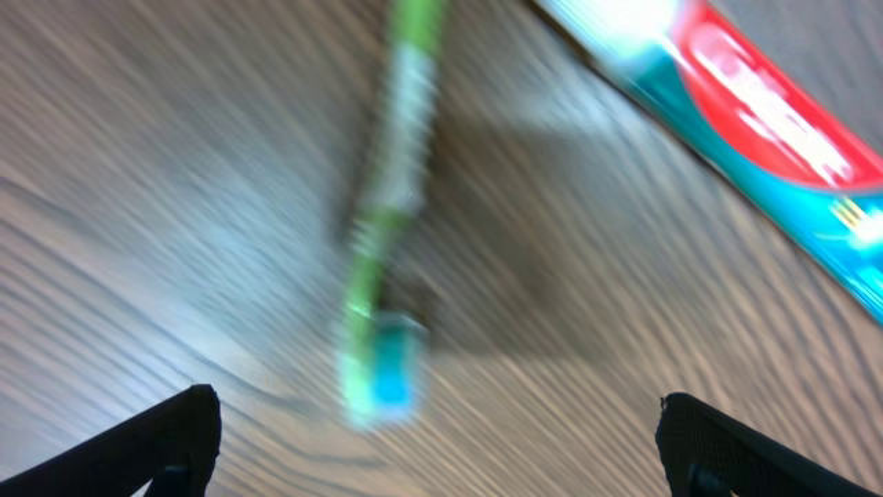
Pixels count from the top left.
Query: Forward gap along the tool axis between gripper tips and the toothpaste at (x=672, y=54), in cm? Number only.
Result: 2.9
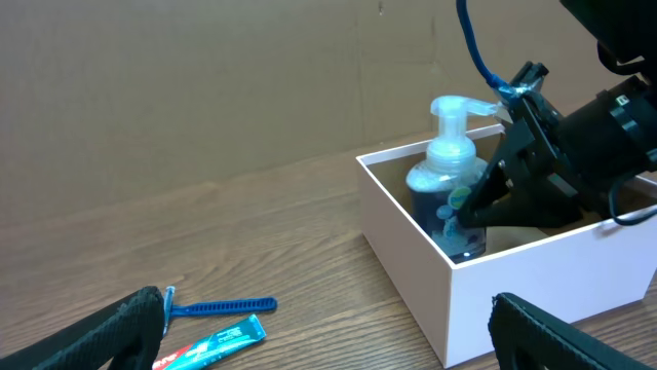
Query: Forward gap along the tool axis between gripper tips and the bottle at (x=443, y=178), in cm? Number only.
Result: 20.9
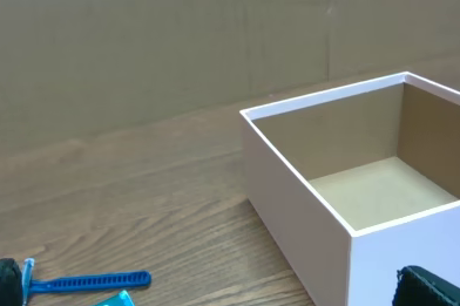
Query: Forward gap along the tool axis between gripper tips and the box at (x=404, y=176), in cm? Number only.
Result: 27.9
